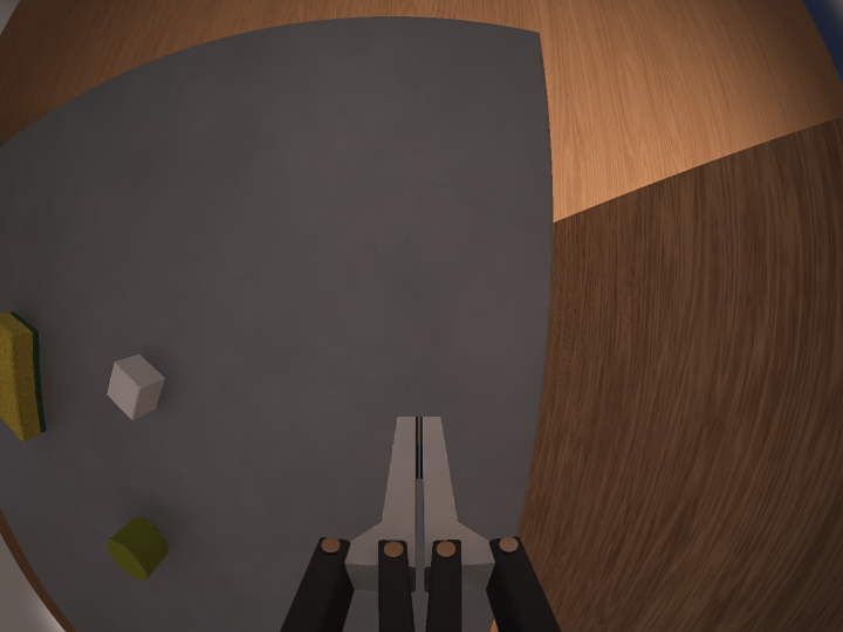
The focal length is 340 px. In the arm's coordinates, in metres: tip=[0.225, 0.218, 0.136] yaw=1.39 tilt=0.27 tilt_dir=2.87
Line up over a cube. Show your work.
Cube: at (135, 386)
Spot straight below the gripper: (417, 398)
Error right in the picture ~ -0.153 m
Error up in the picture ~ 0.006 m
Picture right, in the arm's axes = (cos(yaw), sin(yaw)) = (cos(1.39), sin(1.39)) = (0.180, 0.984)
Picture up, in the arm's axes = (-sin(yaw), cos(yaw)) = (-0.984, 0.180)
Move = error right * picture right + error up * picture up = -0.153 * (0.180, 0.984) + 0.006 * (-0.984, 0.180) = (-0.033, -0.149) m
Target = tip + move = (0.225, 0.218) + (-0.033, -0.149) = (0.192, 0.069) m
Distance to move = sqrt((-0.033)**2 + (-0.149)**2) = 0.153 m
Lined up before moving (within 0.02 m)? 0.153 >= 0.02, so no
